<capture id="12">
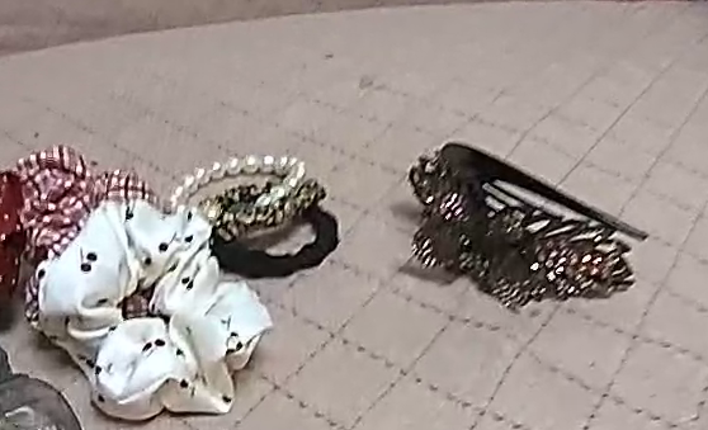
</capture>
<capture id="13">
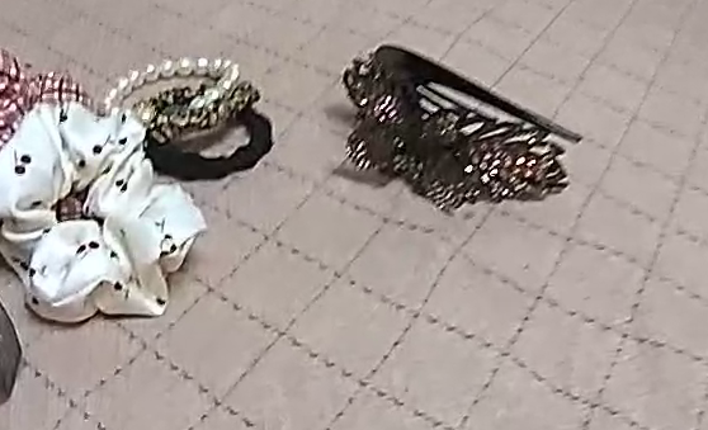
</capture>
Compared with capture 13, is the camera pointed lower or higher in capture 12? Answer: higher
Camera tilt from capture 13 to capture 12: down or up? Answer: up
